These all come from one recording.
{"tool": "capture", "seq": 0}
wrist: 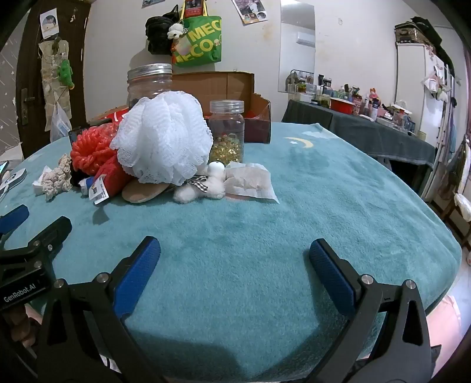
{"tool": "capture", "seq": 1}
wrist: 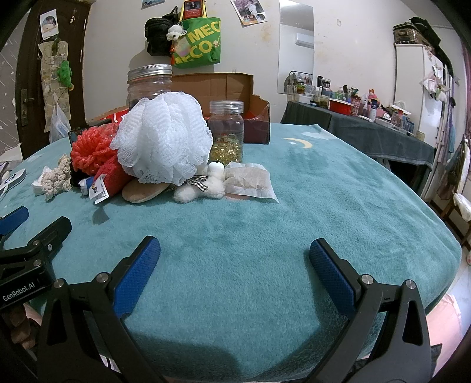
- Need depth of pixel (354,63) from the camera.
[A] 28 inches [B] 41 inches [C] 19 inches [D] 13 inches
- [B] 41 inches
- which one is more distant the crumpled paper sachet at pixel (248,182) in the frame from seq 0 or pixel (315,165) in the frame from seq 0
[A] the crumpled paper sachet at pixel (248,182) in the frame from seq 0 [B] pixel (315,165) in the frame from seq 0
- [B] pixel (315,165) in the frame from seq 0
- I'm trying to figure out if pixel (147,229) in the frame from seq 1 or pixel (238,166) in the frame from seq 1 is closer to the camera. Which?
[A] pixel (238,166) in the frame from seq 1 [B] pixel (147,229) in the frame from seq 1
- [B] pixel (147,229) in the frame from seq 1
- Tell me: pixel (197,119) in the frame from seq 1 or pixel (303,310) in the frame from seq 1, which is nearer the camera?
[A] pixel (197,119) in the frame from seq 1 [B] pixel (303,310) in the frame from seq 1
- [B] pixel (303,310) in the frame from seq 1
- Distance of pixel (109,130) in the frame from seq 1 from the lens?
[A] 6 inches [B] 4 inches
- [A] 6 inches
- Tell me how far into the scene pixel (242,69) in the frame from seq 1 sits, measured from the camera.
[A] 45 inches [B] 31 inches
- [A] 45 inches
